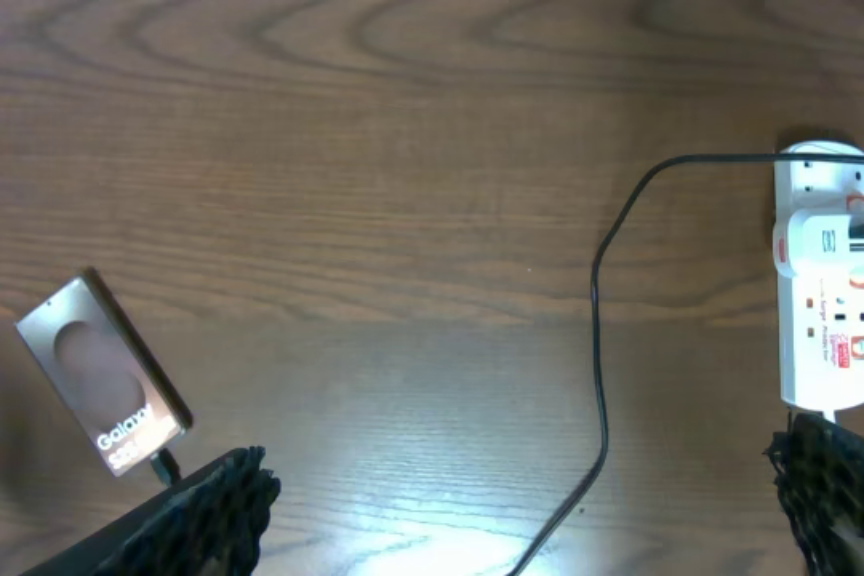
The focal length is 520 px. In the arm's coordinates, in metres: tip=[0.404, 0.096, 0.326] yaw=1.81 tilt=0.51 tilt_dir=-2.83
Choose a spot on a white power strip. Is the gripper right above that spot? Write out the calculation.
White power strip: pixel (826, 261)
Spot straight below the gripper: (521, 359)
Error right in the image ~ 0.216 m
Error up in the image ~ 0.075 m
Image right, in the arm's axes = (cos(yaw), sin(yaw)) = (cos(1.81), sin(1.81)) = (-0.237, 0.972)
Image up, in the arm's axes = (-sin(yaw), cos(yaw)) = (-0.972, -0.237)
Move = error right * image right + error up * image up = 0.216 * (-0.237, 0.972) + 0.075 * (-0.972, -0.237) = (-0.124, 0.192) m
Goal = tip + move = (0.404, 0.096) + (-0.124, 0.192) = (0.280, 0.288) m
Length of the move = sqrt((-0.124)**2 + 0.192**2) = 0.229 m
Lined up (within 0.02 m)? 0.229 >= 0.02, so no
